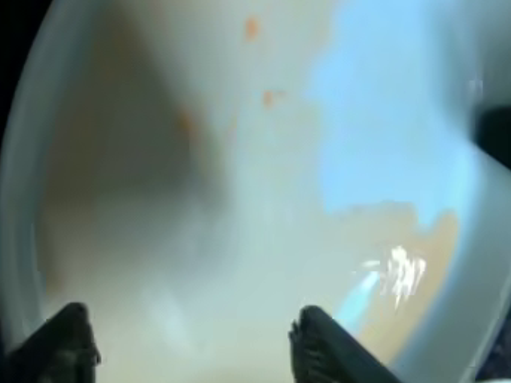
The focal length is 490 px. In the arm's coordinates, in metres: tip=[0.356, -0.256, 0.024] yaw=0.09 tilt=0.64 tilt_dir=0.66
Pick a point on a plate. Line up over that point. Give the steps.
Plate: pixel (309, 112)
Spot straight below the gripper: (122, 279)
Gap right in the picture ~ 0.056 m
Gap up in the picture ~ 0.042 m
Picture right, in the arm's axes = (cos(yaw), sin(yaw)) = (cos(0.09), sin(0.09)) = (0.996, 0.090)
Picture up, in the arm's axes = (-sin(yaw), cos(yaw)) = (-0.090, 0.996)
Move = gap right * picture right + gap up * picture up = 0.056 * (0.996, 0.090) + 0.042 * (-0.090, 0.996) = (0.052, 0.047) m
Goal = tip + move = (0.356, -0.256) + (0.052, 0.047) = (0.408, -0.209) m
Length of the move = sqrt(0.052**2 + 0.047**2) = 0.070 m
Already lined up (within 0.02 m)? 0.070 >= 0.02, so no
